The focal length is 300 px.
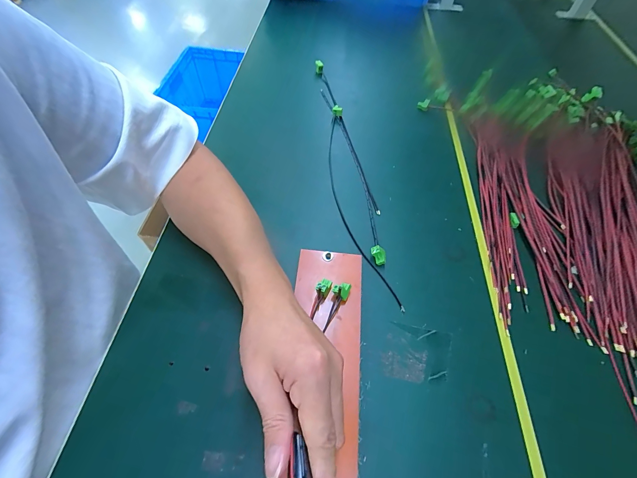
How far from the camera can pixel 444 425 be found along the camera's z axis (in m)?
0.269

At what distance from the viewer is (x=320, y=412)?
20.0cm

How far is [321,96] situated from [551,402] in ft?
1.768

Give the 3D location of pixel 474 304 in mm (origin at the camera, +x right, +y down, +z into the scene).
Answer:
(172, 72, 332)

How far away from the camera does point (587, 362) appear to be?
301 millimetres

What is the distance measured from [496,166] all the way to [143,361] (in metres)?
0.492

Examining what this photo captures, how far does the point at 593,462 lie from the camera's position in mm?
259

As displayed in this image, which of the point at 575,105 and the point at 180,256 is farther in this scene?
the point at 575,105

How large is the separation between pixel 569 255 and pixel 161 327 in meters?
0.475

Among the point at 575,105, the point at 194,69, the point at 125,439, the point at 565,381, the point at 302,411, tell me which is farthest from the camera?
the point at 194,69

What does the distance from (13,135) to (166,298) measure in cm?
19.3

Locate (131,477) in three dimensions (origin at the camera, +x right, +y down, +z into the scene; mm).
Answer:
(-147, 188, 237)

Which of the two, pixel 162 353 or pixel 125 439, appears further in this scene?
pixel 162 353

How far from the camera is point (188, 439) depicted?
25.5cm

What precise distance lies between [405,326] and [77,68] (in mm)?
365

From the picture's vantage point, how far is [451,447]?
260mm

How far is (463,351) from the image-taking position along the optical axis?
0.994ft

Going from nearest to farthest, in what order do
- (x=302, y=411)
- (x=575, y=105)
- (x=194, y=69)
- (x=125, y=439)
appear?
(x=302, y=411) < (x=125, y=439) < (x=575, y=105) < (x=194, y=69)

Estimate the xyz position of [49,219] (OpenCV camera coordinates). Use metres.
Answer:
(-0.199, -0.015, 0.223)

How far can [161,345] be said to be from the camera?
0.303 metres

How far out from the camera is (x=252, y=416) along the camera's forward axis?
0.873 feet

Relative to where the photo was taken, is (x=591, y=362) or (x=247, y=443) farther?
(x=591, y=362)

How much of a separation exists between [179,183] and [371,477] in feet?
1.089
